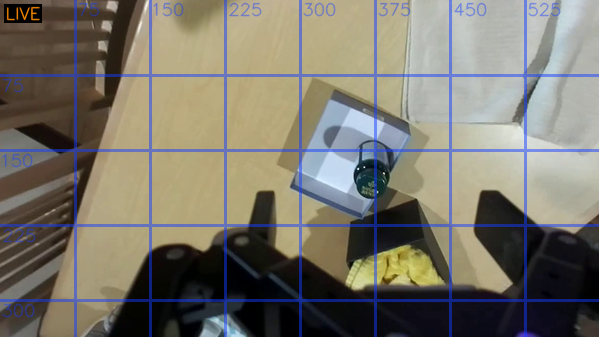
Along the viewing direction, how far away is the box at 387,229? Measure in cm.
Around 57.4 cm.
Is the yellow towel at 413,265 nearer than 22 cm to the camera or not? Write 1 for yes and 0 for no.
0
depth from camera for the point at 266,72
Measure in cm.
Estimated at 56.3 cm.
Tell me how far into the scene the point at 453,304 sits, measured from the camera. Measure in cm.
I'd say 9.0 cm.
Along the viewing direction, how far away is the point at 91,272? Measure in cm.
83.5 cm from the camera.
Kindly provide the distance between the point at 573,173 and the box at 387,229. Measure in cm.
About 28.3 cm apart.
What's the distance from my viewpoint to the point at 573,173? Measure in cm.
54.0 cm.
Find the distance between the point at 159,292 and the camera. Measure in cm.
It's about 9.2 cm away.
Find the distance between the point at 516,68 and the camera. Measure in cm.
Its depth is about 48.8 cm.
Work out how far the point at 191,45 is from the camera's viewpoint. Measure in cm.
About 56.7 cm from the camera.
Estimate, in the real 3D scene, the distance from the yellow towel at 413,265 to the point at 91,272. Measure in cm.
Close to 69.7 cm.
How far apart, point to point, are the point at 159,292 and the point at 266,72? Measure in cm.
approx 50.2 cm
